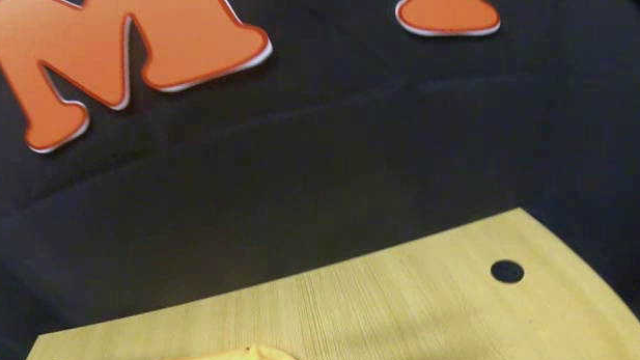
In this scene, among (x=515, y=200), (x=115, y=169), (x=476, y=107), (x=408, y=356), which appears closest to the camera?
(x=408, y=356)

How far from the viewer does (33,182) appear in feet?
1.18

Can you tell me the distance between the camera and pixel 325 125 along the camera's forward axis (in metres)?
0.42

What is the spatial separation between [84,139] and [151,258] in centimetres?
24.3

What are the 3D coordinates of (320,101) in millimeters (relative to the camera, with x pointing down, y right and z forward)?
(-111, 3, 402)

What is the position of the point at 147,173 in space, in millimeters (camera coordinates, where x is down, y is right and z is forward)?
(-18, -223, 399)

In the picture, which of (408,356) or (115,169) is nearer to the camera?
(408,356)

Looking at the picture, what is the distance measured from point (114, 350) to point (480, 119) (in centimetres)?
72.5

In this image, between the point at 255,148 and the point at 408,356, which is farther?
the point at 255,148

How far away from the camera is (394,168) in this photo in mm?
468

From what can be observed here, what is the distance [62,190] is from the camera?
1.239 feet

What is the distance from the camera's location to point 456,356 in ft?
1.04

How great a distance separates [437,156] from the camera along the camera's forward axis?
46.9 cm

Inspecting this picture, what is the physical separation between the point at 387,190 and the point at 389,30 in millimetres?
255

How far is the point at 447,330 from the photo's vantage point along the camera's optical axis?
1.187 ft

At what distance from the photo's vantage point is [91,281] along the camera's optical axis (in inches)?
18.28

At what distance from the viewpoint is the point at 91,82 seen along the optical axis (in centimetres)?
32.1

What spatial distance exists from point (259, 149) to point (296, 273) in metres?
0.26

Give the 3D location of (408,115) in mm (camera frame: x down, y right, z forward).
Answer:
(-101, 119, 431)

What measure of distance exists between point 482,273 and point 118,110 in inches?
22.06

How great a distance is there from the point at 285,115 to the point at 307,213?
16.5 centimetres

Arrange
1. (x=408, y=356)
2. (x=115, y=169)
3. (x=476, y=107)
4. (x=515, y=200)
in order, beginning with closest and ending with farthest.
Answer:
(x=408, y=356)
(x=115, y=169)
(x=476, y=107)
(x=515, y=200)

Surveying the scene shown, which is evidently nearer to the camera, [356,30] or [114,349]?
[356,30]
